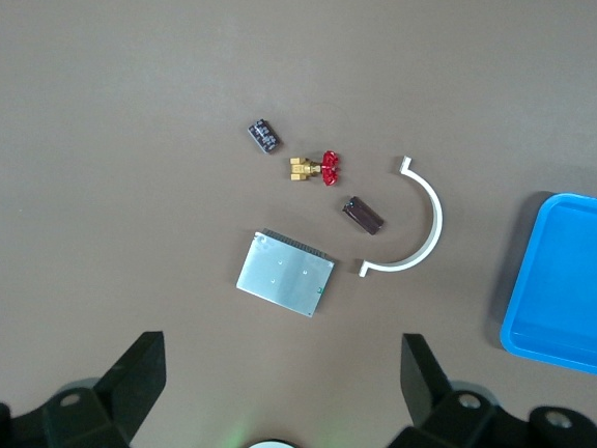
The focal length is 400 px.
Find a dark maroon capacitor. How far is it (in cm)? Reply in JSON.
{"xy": [363, 215], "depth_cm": 61.7}
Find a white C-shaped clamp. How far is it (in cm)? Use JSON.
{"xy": [400, 266], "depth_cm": 62.5}
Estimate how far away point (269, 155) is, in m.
0.638
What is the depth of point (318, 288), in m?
0.627
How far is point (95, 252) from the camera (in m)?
0.689
